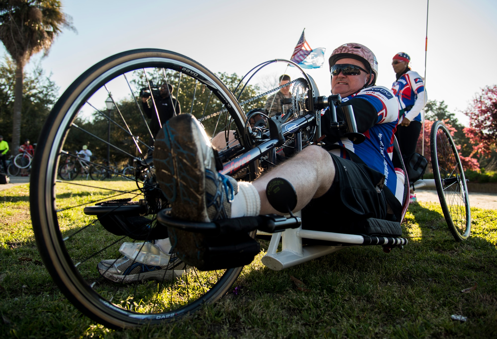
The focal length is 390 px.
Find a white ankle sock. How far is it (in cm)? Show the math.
Pixel: (245, 201)
Edge pixels: (242, 216), (249, 182)
Span in pixels = √((249 - 242)² + (216 - 182)²) = 35 px
Physical span ≈ 8.5 cm
Depth = focal length · physical span / span in pixels = 390 · 8.5 / 35 = 94.7 cm
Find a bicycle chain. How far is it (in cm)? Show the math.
Pixel: (262, 95)
Edge pixels: (198, 119), (306, 82)
Span in pixels = √((306 - 198)² + (119 - 82)²) = 114 px
Physical span ≈ 40.2 cm
Depth = focal length · physical span / span in pixels = 390 · 40.2 / 114 = 137.5 cm
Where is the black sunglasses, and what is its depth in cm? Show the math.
Pixel: (347, 69)
Edge pixels: (331, 69), (368, 72)
Span in pixels = √((368 - 331)² + (72 - 69)²) = 37 px
Physical span ≈ 15.2 cm
Depth = focal length · physical span / span in pixels = 390 · 15.2 / 37 = 160.2 cm
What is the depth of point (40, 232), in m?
0.857
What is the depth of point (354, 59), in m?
1.586
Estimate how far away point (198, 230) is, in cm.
84.3
